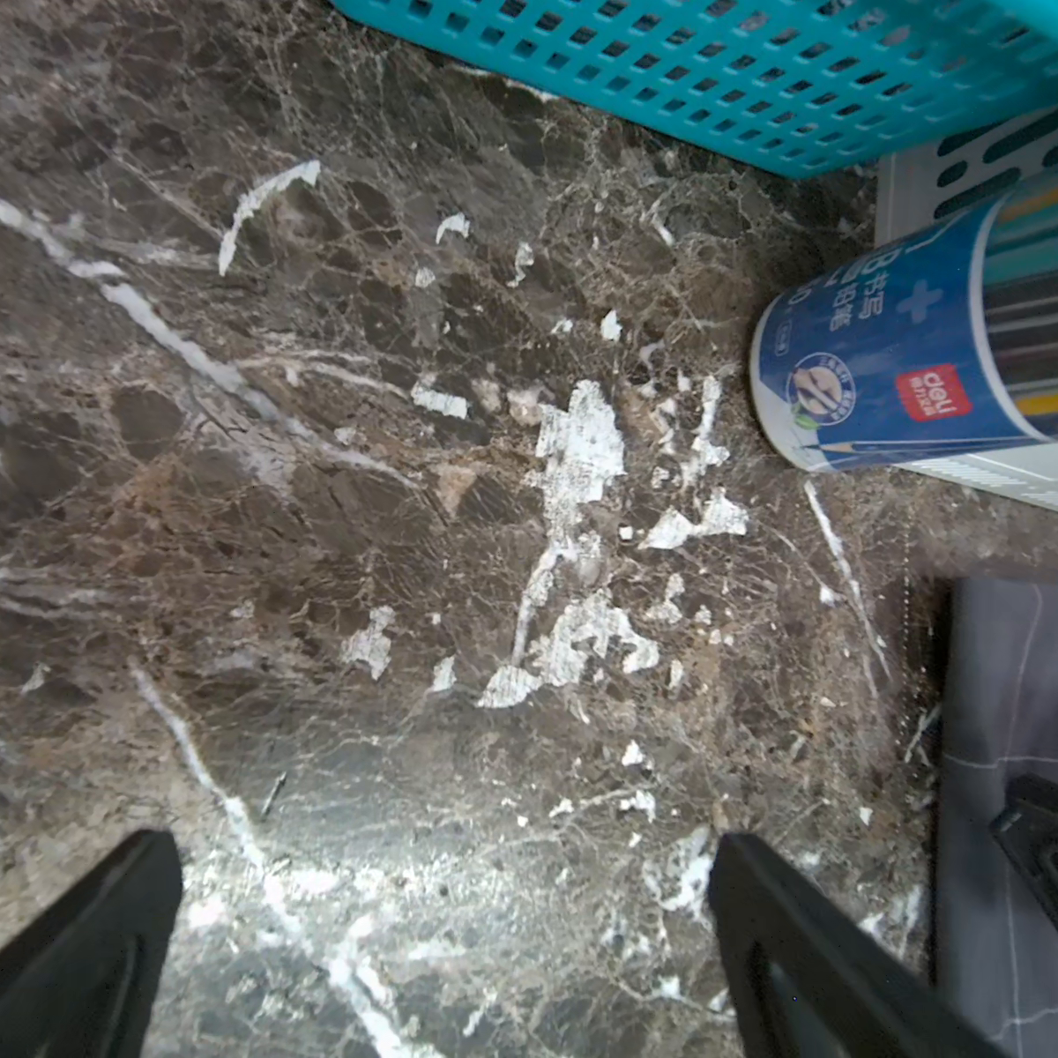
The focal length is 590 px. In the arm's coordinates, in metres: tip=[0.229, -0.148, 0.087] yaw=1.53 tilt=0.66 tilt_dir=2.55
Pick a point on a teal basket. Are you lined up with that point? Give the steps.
Teal basket: pixel (800, 85)
Where the gripper would land, going straight down: (342, 743)
Error right in the picture ≈ 0.122 m
Error up in the picture ≈ 0.176 m
Picture right, in the arm's axes = (cos(yaw), sin(yaw)) = (cos(1.53), sin(1.53)) = (0.041, 0.999)
Picture up, in the arm's axes = (-sin(yaw), cos(yaw)) = (-0.999, 0.041)
Move = error right · picture right + error up · picture up = 0.122 · (0.041, 0.999) + 0.176 · (-0.999, 0.041) = (-0.171, 0.129) m
Goal = tip + move = (0.229, -0.148) + (-0.171, 0.129) = (0.058, -0.019) m
Distance to move = √((-0.171)² + 0.129²) = 0.214 m
Lined up (within 0.02 m)? 0.214 ≥ 0.02, so no
